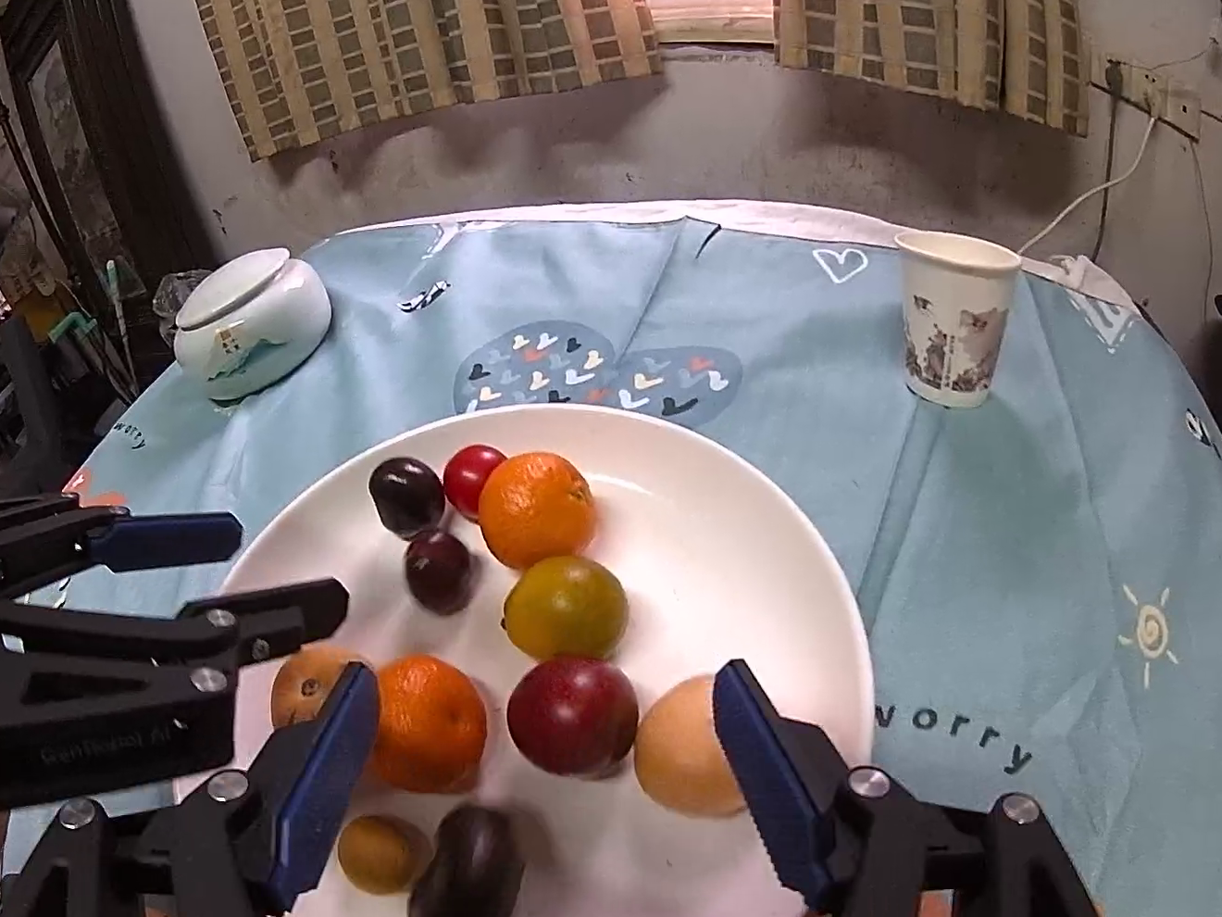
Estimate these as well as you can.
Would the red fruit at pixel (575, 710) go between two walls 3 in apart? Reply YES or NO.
YES
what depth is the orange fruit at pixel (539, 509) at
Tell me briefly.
8.0 in from the camera.
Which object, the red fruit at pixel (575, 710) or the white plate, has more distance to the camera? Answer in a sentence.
The white plate is farther.
